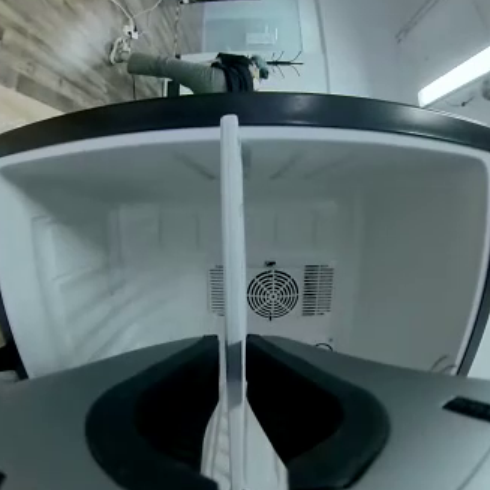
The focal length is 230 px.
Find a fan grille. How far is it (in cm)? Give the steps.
Pixel: (273, 291)
Edges: (255, 312), (291, 276)
Size in pixels = sqrt((291 - 255)**2 + (312 - 276)**2) = 51 px
Real size ~ 8.2 cm
Distance from the camera = focal length * real size / size in pixels = 230 * 8.2 / 51 = 37.0 cm
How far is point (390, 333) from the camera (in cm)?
22.0
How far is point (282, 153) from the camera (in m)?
0.15
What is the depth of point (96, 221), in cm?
26.8
